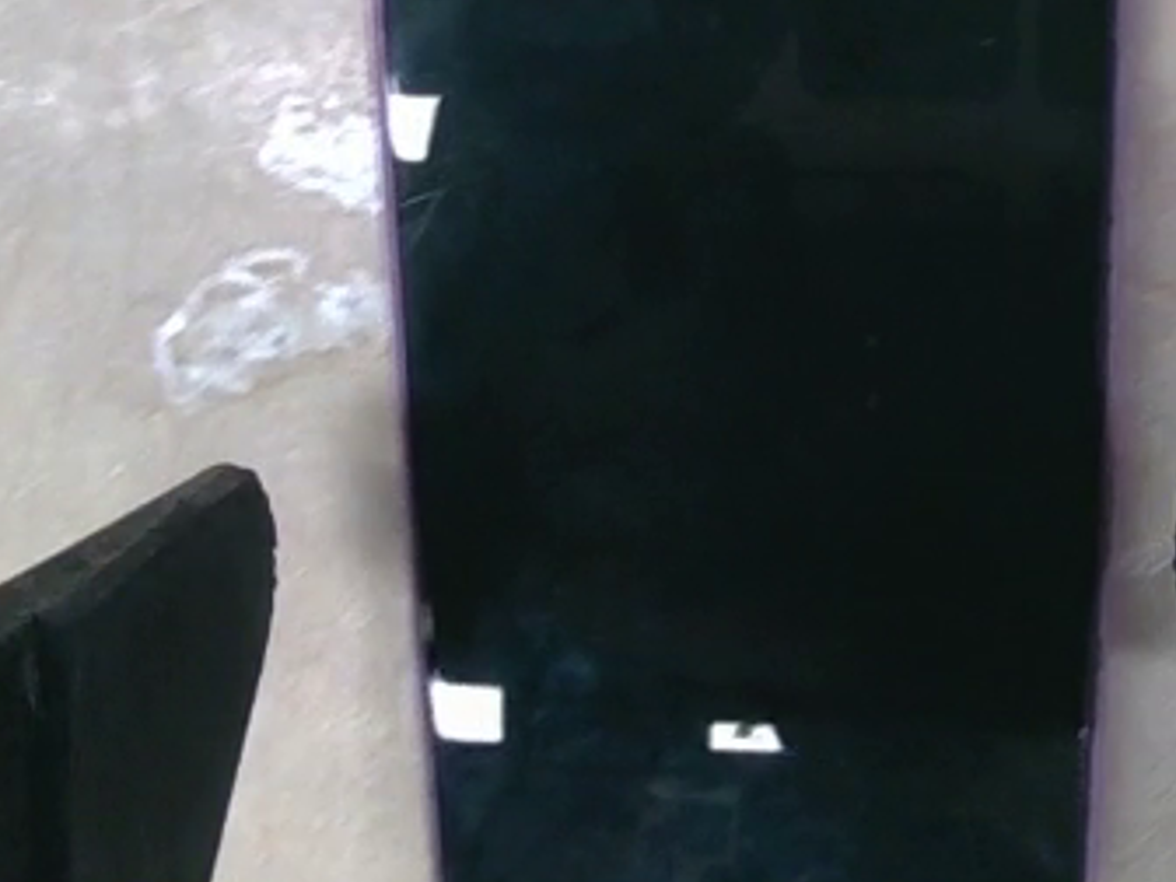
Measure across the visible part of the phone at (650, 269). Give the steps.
Physical size ≈ 6.9 cm
Opposite edges: (397, 269), (1104, 269)
Size in the image = 1104 - 397 = 707 px
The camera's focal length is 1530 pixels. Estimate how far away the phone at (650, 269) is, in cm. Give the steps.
Distance from the camera = focal length × physical size / size in the image = 1530 × 6.9 / 707 = 14.9 cm
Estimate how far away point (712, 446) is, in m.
0.153
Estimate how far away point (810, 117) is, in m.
0.144
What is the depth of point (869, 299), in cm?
14.8
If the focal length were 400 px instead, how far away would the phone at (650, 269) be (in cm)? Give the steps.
Distance from the camera = focal length × physical size / size in the image = 400 × 6.9 / 707 = 3.9 cm
